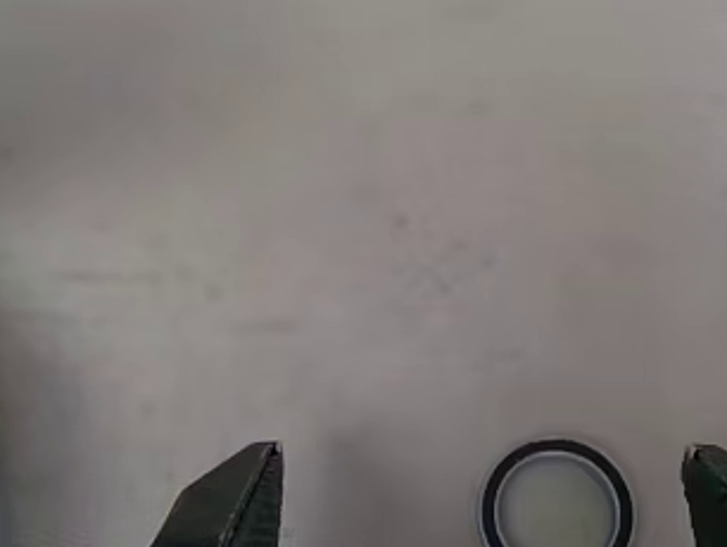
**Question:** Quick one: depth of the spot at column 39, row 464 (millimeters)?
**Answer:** Estimated at 126 millimeters.

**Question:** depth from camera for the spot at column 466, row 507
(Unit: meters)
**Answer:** Somewhere near 0.117 meters.

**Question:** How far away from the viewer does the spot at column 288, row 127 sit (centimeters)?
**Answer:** Depth: 14.2 centimeters.

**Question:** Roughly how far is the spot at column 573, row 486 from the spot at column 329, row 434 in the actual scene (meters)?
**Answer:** About 0.032 meters apart.

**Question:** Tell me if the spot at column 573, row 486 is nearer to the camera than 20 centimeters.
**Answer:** Yes

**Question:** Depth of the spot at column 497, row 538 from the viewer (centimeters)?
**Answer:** 11.5 centimeters, roughly.

